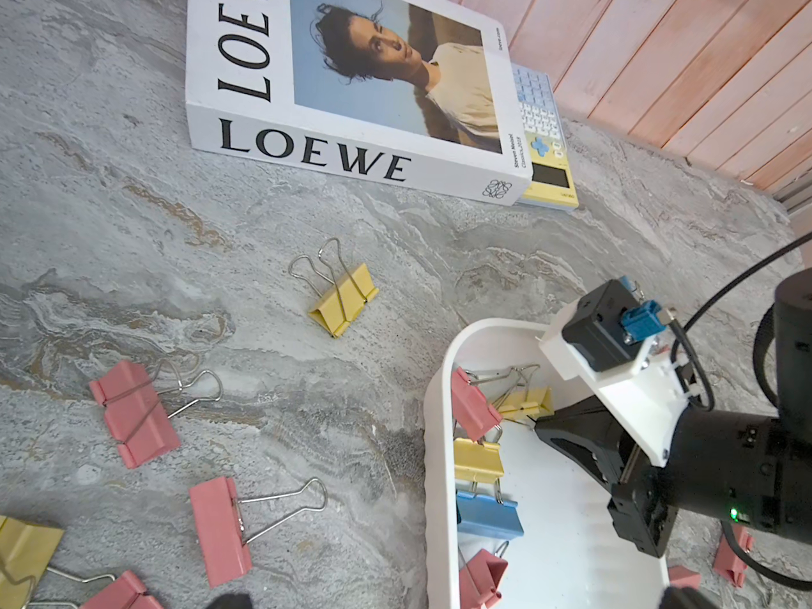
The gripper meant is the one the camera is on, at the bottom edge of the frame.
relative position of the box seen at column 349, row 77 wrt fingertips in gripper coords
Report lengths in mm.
81 mm left, then 121 mm up, then 321 mm forward
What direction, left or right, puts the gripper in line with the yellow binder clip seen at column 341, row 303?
Left
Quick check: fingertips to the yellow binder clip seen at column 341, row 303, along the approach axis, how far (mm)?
220 mm
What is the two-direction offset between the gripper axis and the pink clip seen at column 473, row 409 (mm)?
12 mm right, then 75 mm down
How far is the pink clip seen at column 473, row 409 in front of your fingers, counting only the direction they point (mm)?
191 mm
